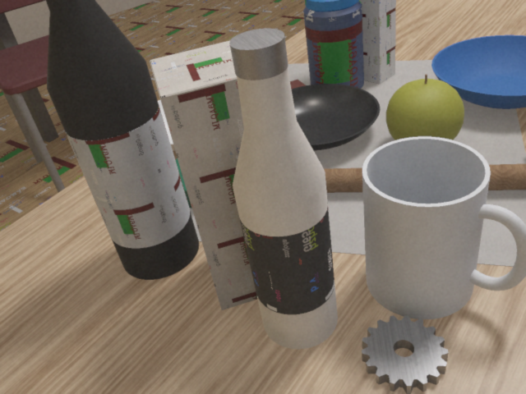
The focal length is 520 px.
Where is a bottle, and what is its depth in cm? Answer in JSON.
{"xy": [281, 199], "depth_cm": 30.8}
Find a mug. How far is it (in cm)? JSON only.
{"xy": [430, 237], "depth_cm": 34.6}
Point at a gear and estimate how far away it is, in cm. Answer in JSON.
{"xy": [401, 367], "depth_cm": 35.7}
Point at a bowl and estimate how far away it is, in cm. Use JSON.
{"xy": [334, 113], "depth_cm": 66.2}
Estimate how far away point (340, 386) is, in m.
0.363
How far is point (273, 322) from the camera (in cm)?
38.4
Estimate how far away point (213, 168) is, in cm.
35.3
